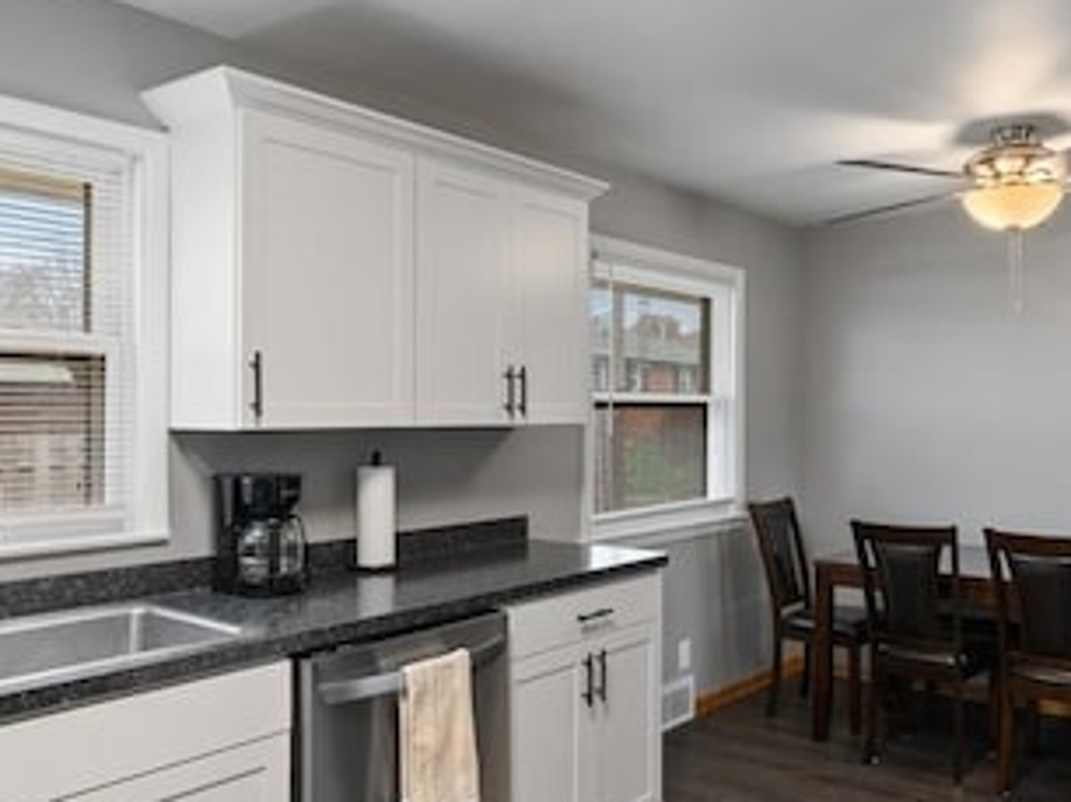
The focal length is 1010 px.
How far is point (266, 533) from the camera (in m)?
2.699
